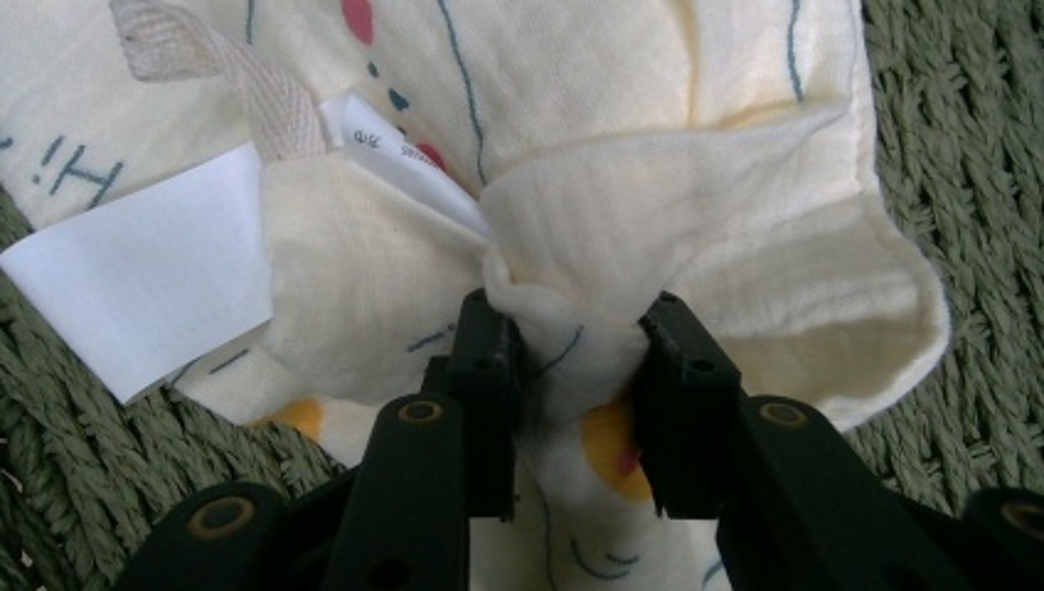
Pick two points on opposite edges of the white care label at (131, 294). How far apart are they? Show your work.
Actual span ≈ 4.1 cm
Opposite edges: (54, 328), (260, 240)
Apparent span = √((260 − 54)² + (328 − 240)²) = 224 px
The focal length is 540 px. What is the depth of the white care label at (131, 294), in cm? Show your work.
Depth = focal length × actual span / apparent span = 540 × 4.1 / 224 = 9.9 cm
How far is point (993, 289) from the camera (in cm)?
11.6
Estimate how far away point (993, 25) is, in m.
0.108
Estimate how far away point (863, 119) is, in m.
0.095
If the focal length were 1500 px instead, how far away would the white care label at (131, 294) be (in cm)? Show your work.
Depth = focal length × actual span / apparent span = 1500 × 4.1 / 224 = 27.5 cm
